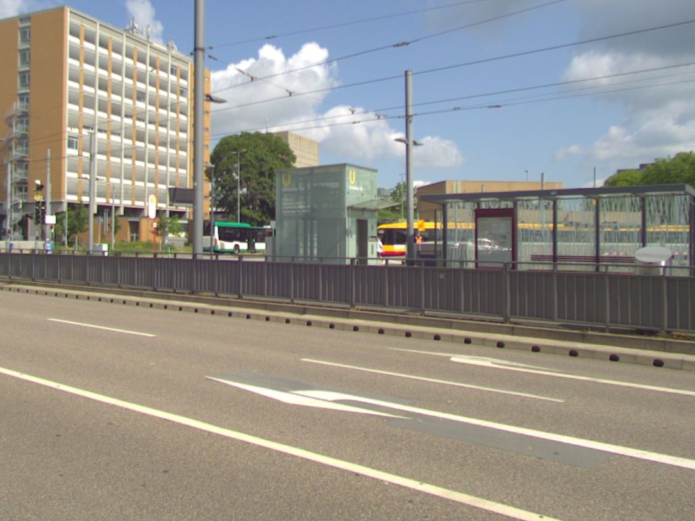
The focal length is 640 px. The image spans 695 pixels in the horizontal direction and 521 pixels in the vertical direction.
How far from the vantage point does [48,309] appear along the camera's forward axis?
43.3ft

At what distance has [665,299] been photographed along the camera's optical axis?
919cm

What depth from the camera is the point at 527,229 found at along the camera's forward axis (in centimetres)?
2113

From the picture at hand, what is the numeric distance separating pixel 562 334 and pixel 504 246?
11732 millimetres

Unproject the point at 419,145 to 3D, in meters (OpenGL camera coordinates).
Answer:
(2.56, 4.10, -23.59)

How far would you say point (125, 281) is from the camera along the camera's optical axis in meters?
15.6

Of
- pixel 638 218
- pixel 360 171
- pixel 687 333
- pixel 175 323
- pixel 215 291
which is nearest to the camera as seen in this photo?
pixel 687 333

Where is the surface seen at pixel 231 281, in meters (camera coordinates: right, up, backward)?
(-2.50, -0.45, -13.64)

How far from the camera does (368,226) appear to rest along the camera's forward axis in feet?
88.6

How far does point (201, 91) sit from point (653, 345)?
10237 millimetres

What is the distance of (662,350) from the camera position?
901 cm

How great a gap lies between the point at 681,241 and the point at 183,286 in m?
13.6

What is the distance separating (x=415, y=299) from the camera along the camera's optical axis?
442 inches

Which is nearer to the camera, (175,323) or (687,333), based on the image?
(687,333)

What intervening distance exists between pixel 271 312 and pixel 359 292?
1997mm

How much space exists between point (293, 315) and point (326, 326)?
103 cm

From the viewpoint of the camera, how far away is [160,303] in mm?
14169

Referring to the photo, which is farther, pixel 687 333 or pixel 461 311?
pixel 461 311

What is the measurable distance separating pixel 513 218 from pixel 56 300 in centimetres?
1396

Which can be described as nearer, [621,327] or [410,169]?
[621,327]

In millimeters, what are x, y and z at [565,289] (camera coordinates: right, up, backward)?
(3146, -396, -9908)

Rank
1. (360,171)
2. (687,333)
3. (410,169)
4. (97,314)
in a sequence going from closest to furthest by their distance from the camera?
(687,333), (97,314), (410,169), (360,171)

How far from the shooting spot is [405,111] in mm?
23028
